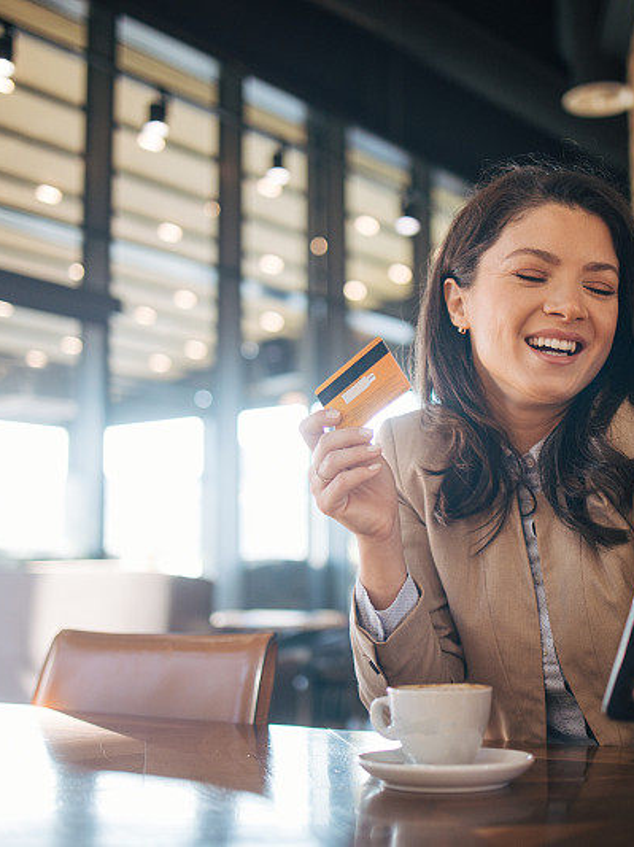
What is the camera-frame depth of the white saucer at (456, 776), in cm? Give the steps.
Edge pixels: (358, 764), (534, 762)
Physical span parallel to the image plane ≈ 15.1 cm
Apparent span = √((534 - 358)² + (764 - 762)²) = 176 px
Focal length ≈ 1020 px
Distance from the camera = focal length · physical span / apparent span = 1020 · 15.1 / 176 = 87.5 cm
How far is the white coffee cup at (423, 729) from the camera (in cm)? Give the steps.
Edge pixels: (370, 717), (490, 712)
Physical span parallel to the image plane ≈ 11.1 cm
Apparent span = √((490 - 370)² + (717 - 712)²) = 120 px
Distance from the camera = focal length · physical span / apparent span = 1020 · 11.1 / 120 = 94.3 cm
